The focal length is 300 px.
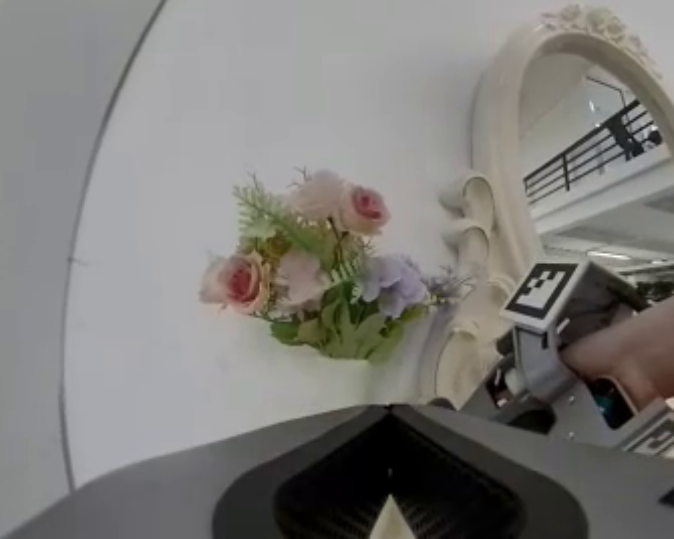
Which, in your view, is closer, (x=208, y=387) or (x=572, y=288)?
(x=572, y=288)

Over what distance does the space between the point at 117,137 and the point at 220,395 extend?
41.5cm

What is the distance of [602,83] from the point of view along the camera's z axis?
16.07 inches

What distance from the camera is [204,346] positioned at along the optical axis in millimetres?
379

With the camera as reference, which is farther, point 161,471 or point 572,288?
point 572,288

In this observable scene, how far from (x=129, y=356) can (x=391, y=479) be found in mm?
415

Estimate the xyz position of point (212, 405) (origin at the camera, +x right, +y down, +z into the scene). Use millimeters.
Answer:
(-163, 174, 371)

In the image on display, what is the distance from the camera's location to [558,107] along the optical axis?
40.0 cm

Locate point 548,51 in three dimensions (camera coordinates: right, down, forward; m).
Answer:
(0.358, -0.385, 0.374)

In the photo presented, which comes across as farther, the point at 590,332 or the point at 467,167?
the point at 467,167

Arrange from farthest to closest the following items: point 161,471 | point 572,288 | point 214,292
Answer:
point 214,292
point 572,288
point 161,471

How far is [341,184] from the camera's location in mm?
206

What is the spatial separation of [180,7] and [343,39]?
0.34m

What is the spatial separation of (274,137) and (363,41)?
0.720 feet

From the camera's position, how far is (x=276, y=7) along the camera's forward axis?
1.389ft

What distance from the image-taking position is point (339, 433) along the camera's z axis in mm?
89

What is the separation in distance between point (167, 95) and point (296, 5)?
0.871ft

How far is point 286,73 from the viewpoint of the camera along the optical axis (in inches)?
16.10

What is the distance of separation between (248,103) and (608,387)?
50.9 cm

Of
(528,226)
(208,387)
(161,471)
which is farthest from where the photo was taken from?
(208,387)

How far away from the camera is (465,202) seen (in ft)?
1.13

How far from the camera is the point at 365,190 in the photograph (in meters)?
0.21

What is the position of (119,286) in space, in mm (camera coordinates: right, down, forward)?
(-306, 27, 392)
